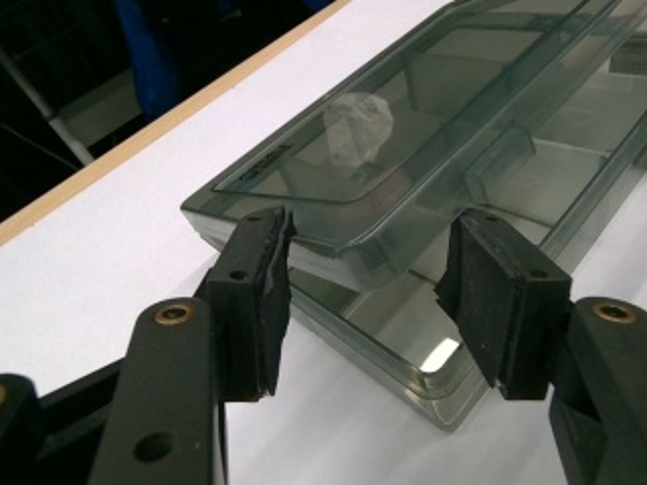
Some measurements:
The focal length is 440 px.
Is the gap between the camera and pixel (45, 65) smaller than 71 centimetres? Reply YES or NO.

NO.

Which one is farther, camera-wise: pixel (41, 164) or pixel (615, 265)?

Of the two, pixel (41, 164) and pixel (615, 265), the farther is pixel (41, 164).

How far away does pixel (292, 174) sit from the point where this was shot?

Pixel (292, 174) sits 19.8 centimetres from the camera.

